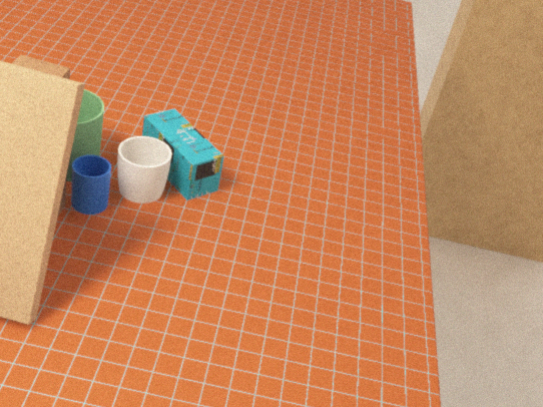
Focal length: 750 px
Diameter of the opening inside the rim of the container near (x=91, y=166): 0.03 metres
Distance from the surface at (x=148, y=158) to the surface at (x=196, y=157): 0.06 metres
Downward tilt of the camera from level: 38°
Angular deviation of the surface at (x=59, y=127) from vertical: 25°
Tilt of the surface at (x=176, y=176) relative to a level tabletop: 90°
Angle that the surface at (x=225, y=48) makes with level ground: 0°
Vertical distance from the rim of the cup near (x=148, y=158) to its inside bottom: 0.05 metres
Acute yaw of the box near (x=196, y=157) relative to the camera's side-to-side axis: 52°
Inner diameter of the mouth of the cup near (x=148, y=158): 0.05 metres
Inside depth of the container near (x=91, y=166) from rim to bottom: 0.04 metres
